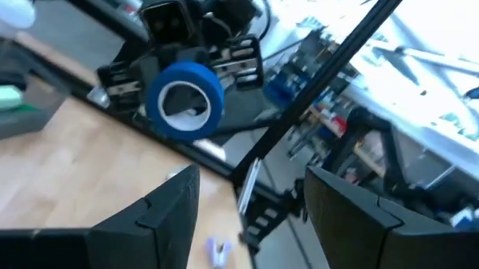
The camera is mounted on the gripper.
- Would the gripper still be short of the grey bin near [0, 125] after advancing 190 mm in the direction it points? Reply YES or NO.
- YES
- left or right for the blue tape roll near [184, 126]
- left
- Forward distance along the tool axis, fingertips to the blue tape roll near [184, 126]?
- 10.4 cm
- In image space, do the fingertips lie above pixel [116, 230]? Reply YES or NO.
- YES
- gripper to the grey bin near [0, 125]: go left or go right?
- left
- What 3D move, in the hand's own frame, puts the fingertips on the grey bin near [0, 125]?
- 33.4 cm left, 6.5 cm down, 24.6 cm forward
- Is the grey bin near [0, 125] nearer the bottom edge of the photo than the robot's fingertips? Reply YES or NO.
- NO
